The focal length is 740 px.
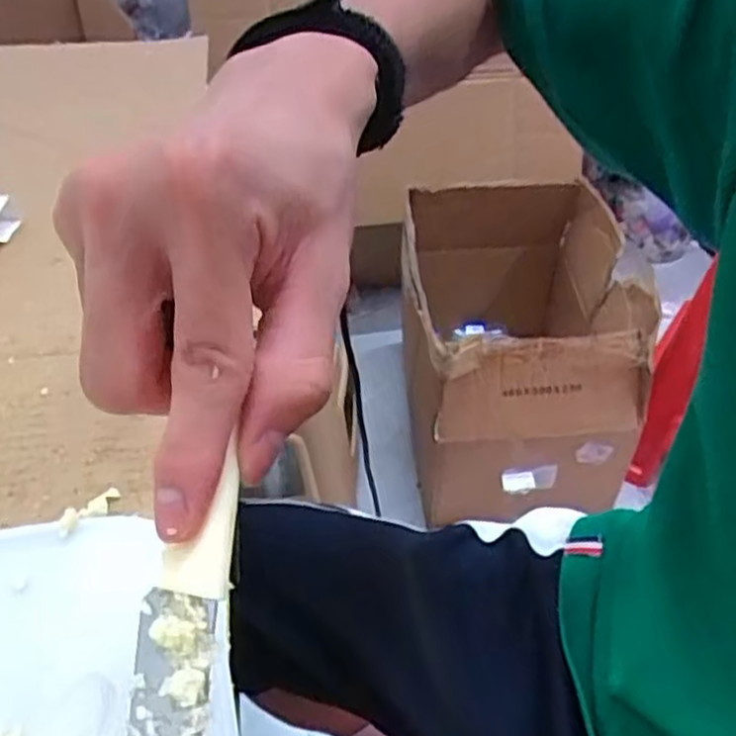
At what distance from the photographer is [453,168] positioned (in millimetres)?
1173

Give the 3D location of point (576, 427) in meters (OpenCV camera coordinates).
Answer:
(0.290, 0.083, 1.030)

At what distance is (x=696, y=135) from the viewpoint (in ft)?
1.002

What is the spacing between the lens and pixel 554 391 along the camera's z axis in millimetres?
1000

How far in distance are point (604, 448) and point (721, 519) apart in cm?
71.7

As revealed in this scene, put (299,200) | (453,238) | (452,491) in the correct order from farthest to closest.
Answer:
(453,238) > (452,491) > (299,200)

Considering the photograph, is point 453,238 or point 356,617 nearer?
point 356,617

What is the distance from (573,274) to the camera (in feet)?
4.262

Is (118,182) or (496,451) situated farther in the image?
(496,451)

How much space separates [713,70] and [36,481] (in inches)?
14.22

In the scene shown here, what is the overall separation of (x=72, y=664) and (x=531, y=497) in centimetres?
87.1

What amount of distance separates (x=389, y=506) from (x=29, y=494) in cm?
87.3

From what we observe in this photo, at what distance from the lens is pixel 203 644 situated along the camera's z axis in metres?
0.182

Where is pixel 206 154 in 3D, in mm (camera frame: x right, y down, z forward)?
(-37, -49, 170)

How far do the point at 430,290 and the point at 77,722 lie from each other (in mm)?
1075

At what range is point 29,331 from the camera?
46.0 centimetres

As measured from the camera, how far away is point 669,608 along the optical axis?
1.217ft

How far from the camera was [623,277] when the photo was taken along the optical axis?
109.6cm

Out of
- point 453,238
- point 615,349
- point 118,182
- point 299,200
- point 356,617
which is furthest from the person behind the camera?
point 453,238

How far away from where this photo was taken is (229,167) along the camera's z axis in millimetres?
172

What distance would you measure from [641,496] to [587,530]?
0.759 metres

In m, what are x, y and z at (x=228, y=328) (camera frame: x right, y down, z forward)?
(-0.034, -0.010, 0.181)

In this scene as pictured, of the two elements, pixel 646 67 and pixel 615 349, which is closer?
pixel 646 67
